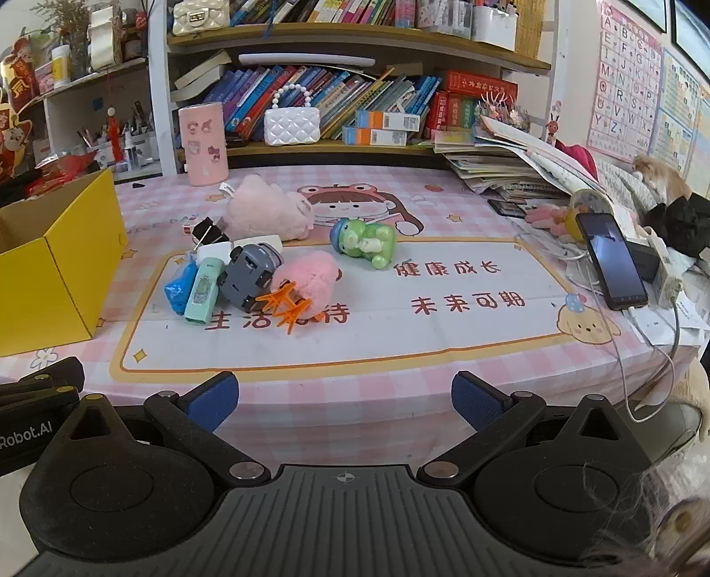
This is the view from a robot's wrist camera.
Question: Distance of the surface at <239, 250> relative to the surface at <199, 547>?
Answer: 268 mm

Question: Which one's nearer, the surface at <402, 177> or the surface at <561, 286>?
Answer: the surface at <561, 286>

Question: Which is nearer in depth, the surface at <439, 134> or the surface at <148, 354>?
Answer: the surface at <148, 354>

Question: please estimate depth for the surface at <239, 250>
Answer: 282 mm

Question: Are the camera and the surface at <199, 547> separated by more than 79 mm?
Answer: no

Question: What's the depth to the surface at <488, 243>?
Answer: 442 mm

